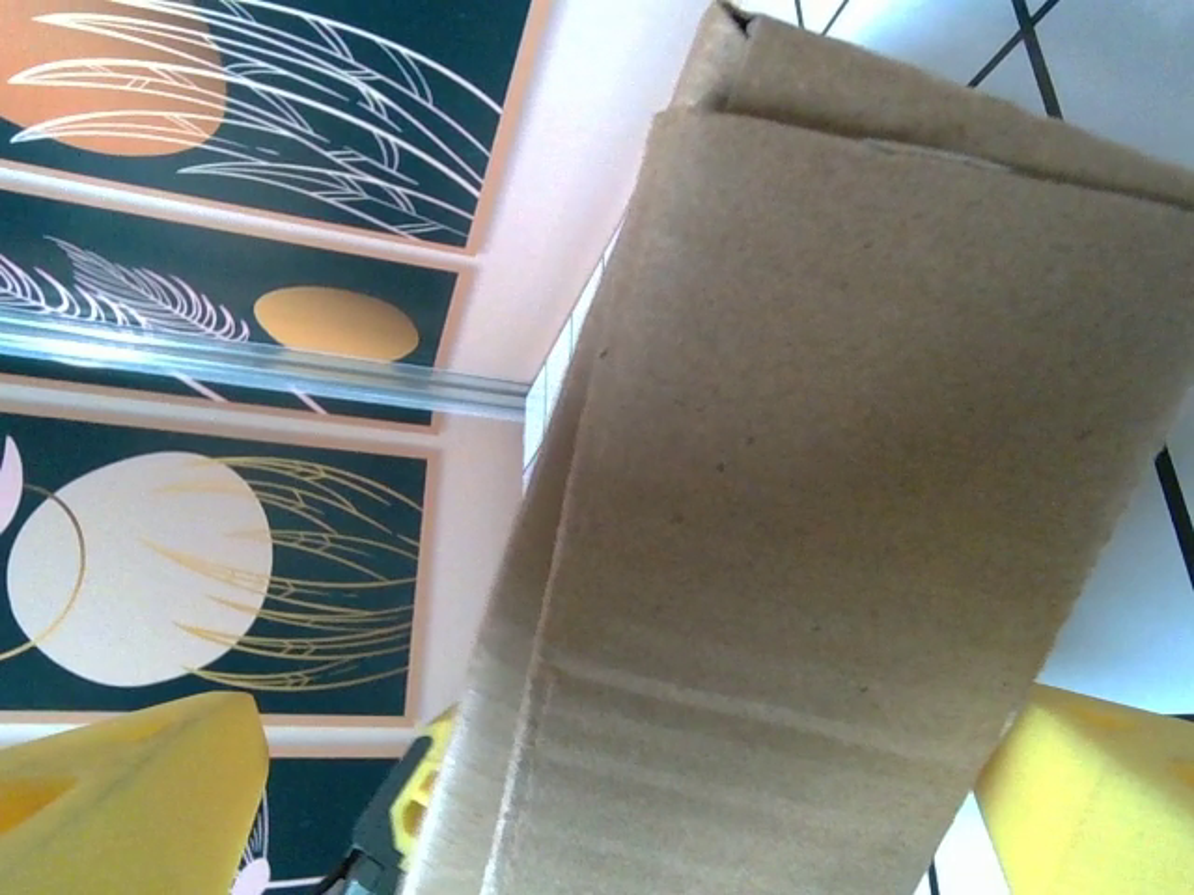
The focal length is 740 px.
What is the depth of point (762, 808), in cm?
8.7
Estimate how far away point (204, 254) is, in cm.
71.6
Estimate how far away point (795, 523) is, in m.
0.076
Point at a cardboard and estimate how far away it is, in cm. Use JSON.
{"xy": [881, 377], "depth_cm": 7.1}
